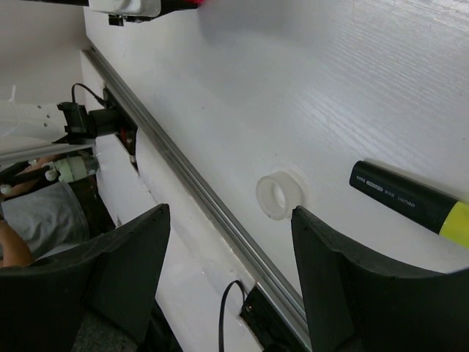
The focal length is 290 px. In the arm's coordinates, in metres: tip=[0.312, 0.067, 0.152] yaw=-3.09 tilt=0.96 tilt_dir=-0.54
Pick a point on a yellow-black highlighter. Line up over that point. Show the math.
Yellow-black highlighter: at (410, 202)
Going straight down, the gripper lands at: (366, 154)
Gap right in the picture ≈ 0.044 m
Gap up in the picture ≈ -0.020 m
Picture right, in the arm's axes = (cos(yaw), sin(yaw)) = (cos(-3.09), sin(-3.09)) = (-0.999, -0.052)
Picture up, in the arm's axes = (-sin(yaw), cos(yaw)) = (0.052, -0.999)
Move = gap right × picture right + gap up × picture up = 0.044 × (-0.999, -0.052) + (-0.020) × (0.052, -0.999) = (-0.045, 0.018) m
Goal = tip + move = (0.312, 0.067) + (-0.045, 0.018) = (0.267, 0.085) m
Distance to move = √((-0.045)² + 0.018²) = 0.048 m
Lined up before moving (within 0.02 m)? 0.048 ≥ 0.02, so no
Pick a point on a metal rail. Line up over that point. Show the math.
Metal rail: at (198, 187)
Going straight down, the gripper lands at: (366, 154)
Gap right in the picture ≈ -0.274 m
Gap up in the picture ≈ -0.130 m
Picture right, in the arm's axes = (cos(yaw), sin(yaw)) = (cos(-3.09), sin(-3.09)) = (-0.999, -0.052)
Picture up, in the arm's axes = (-sin(yaw), cos(yaw)) = (0.052, -0.999)
Move = gap right × picture right + gap up × picture up = -0.274 × (-0.999, -0.052) + (-0.130) × (0.052, -0.999) = (0.267, 0.144) m
Goal = tip + move = (0.312, 0.067) + (0.267, 0.144) = (0.579, 0.211) m
Distance to move = √(0.267² + 0.144²) = 0.303 m
Lined up before moving (within 0.02 m)? 0.303 ≥ 0.02, so no
